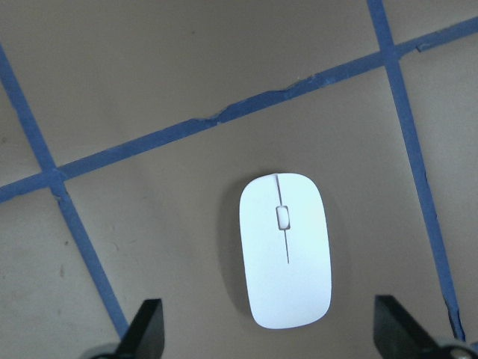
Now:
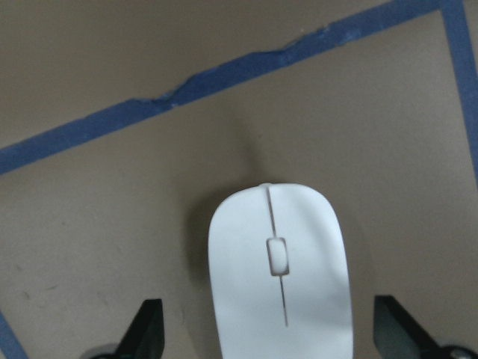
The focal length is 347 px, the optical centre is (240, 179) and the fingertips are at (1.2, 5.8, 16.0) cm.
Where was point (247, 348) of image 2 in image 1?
[263, 277]
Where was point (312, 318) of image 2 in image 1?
[304, 258]
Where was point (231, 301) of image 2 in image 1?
[253, 245]
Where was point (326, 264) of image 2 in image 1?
[314, 224]
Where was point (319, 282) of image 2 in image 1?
[309, 235]
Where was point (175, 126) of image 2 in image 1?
[219, 136]
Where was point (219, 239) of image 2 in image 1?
[246, 206]
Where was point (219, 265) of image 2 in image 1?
[246, 223]
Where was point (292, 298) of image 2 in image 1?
[292, 244]
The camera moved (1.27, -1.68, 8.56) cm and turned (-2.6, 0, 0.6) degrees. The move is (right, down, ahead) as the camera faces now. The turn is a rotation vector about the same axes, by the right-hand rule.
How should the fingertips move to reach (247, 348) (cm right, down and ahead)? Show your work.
Same point in image 1: (263, 277)
Lens distortion: small
Corrected for the turn = (263, 277) rotated by (2.6, 0, -0.6) degrees = (264, 260)
Shift in y = 260 - 348 = -88 px
Pixels from centre = 260 - 179 = 81 px
Depth = (focal length · move down - pixels from centre · move ahead) / shift = (347 · (-1.68) - 81 · 8.56) / (-88) = (-582.96 - 693.36) / (-88) = -1276.32 / (-88) = 14.5 cm
Right of the camera = (x - centre x) · depth / focal length = (247 - 240) · 14.5 / 347 = 0.3 cm
Down from the camera = (y - centre y) · depth / focal length = (348 - 179) · 14.5 / 347 = 7.1 cm
From the fingertips = (right, down, depth) - fingertips = (0.3, 7.1, 14.5) - (1.2, 5.8, 16.0) = (-0.9, 1.3, -1.5) cm
Between the fingers? maybe
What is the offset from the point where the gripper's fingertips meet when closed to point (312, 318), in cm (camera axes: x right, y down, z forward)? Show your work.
Same point in image 1: (304, 258)
Lens distortion: small
Corrected for the turn = (304, 258) rotated by (2.6, 0, -0.6) degrees = (304, 241)
Shift in y = 241 - 318 = -77 px
Pixels from centre = 241 - 179 = 62 px
Depth = (focal length · move down - pixels from centre · move ahead) / shift = (347 · (-1.68) - 62 · 8.56) / (-77) = (-582.96 - 530.72) / (-77) = -1113.68 / (-77) = 14.5 cm
Right of the camera = (x - centre x) · depth / focal length = (312 - 240) · 14.5 / 347 = 3.0 cm
Down from the camera = (y - centre y) · depth / focal length = (318 - 179) · 14.5 / 347 = 5.8 cm
From the fingertips = (right, down, depth) - fingertips = (3.0, 5.8, 14.5) - (1.2, 5.8, 16.0) = (1.8, 0.0, -1.5) cm
Between the fingers? yes
